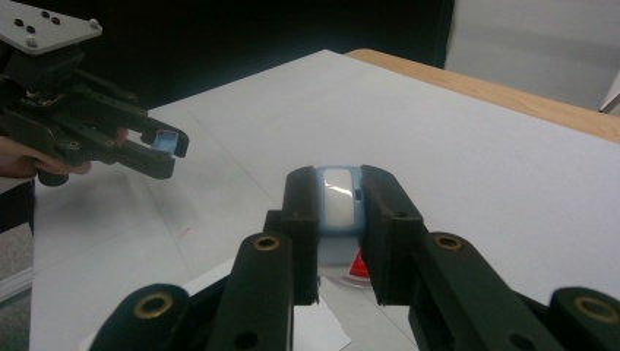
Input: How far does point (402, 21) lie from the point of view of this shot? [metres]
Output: around 1.255 metres
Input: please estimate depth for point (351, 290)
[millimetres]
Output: around 219 millimetres
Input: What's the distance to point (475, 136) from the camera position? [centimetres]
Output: around 34.4 centimetres
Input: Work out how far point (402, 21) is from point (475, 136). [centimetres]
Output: around 109.1 centimetres
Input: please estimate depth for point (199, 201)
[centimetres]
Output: around 31.1 centimetres
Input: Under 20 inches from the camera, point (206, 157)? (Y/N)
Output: Y
